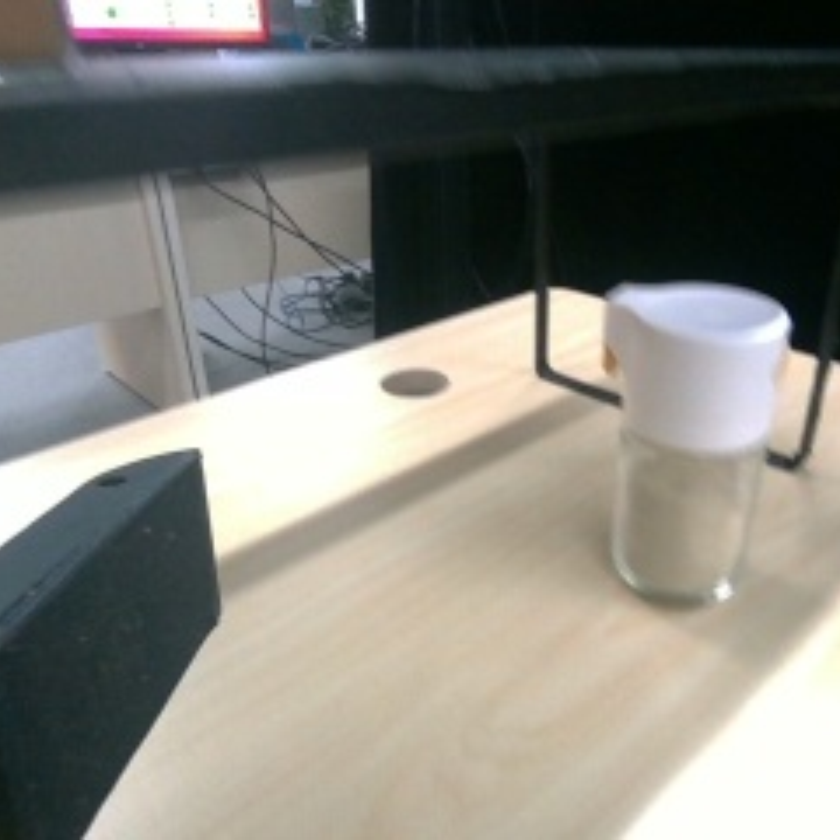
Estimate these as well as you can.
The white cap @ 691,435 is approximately 7 centimeters in width.
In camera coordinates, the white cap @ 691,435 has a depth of 30 centimeters.
